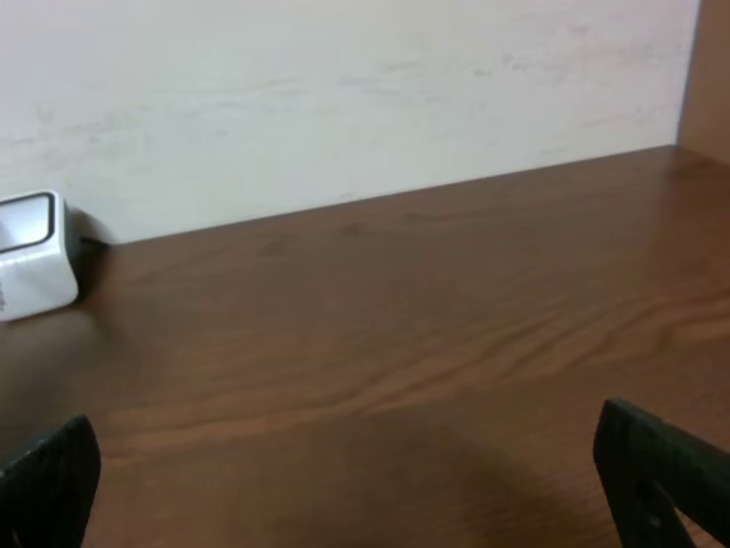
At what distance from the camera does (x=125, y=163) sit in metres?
0.525

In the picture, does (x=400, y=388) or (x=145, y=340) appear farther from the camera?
(x=145, y=340)

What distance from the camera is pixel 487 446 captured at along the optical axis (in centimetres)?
29.2

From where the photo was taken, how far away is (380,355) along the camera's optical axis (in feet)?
1.201

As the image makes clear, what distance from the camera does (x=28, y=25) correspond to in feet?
1.465

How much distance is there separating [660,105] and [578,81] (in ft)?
0.388

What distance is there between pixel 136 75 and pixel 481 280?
1.300ft

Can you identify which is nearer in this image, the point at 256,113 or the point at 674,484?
the point at 674,484

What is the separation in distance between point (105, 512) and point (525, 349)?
0.947 ft

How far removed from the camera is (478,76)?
0.554 metres

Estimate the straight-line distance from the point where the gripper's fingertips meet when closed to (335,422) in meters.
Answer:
0.230

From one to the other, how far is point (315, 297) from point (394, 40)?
0.943 feet

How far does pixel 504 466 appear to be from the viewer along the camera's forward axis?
0.918 feet

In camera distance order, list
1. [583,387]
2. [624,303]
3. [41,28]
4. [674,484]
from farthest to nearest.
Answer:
[41,28] > [624,303] > [583,387] > [674,484]

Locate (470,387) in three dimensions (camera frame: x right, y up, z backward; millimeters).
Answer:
(69, -75, -332)

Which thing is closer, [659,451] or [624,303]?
[659,451]

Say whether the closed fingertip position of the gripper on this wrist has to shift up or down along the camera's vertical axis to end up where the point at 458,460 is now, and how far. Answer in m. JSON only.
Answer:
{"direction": "down", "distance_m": 0.072}

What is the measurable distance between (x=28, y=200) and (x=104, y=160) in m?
0.086

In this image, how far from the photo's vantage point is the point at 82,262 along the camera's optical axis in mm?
535

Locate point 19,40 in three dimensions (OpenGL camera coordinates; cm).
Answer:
(-33.4, 22.5, -45.1)

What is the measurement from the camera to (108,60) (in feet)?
1.556

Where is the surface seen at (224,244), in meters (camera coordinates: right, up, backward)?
(-0.158, 0.033, -0.544)

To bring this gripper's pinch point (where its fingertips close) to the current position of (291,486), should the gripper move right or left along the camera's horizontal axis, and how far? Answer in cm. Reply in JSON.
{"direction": "left", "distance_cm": 3.7}

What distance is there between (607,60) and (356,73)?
0.289m

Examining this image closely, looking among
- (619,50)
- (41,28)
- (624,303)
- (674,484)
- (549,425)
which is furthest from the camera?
(619,50)

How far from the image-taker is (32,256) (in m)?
0.430

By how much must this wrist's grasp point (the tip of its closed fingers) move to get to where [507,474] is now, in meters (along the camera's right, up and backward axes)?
(0.083, -0.075, -0.180)
